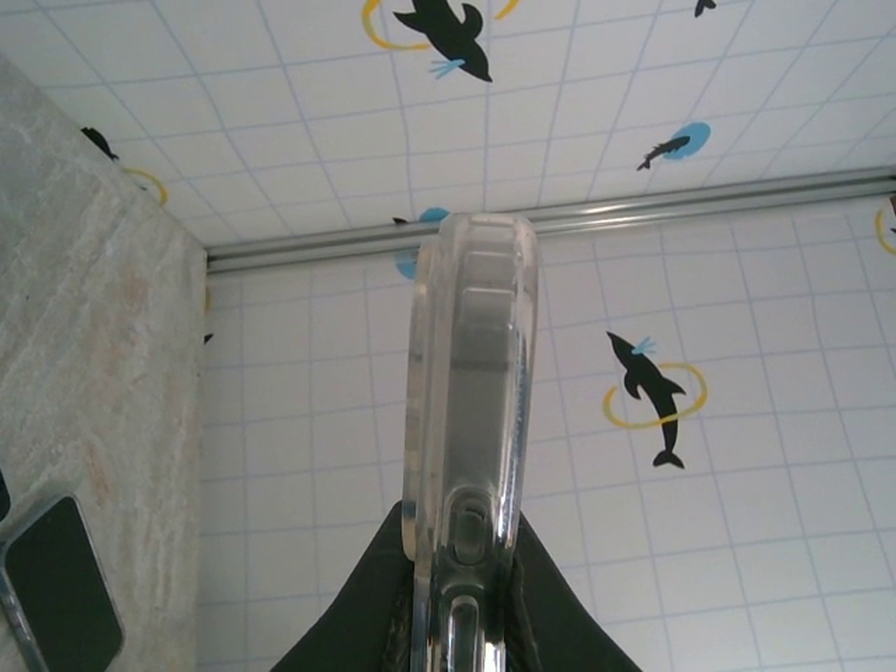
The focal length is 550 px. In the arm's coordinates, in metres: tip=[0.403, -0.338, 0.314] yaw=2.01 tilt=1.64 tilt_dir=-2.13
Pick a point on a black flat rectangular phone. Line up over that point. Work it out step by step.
Black flat rectangular phone: at (63, 595)
Going straight down, the gripper lands: left of the picture
Error right in the picture ≈ 0.085 m
Error up in the picture ≈ 0.303 m
Picture right, in the arm's axes = (cos(yaw), sin(yaw)) = (cos(2.01), sin(2.01)) = (-0.425, 0.905)
Picture up, in the arm's axes = (-sin(yaw), cos(yaw)) = (-0.905, -0.425)
Move = error right × picture right + error up × picture up = 0.085 × (-0.425, 0.905) + 0.303 × (-0.905, -0.425) = (-0.310, -0.052) m
New position = tip + move = (0.403, -0.338) + (-0.310, -0.052) = (0.093, -0.390) m
Distance to move = √((-0.310)² + (-0.052)²) = 0.314 m
Lined up already (within 0.02 m)? 0.314 ≥ 0.02, so no
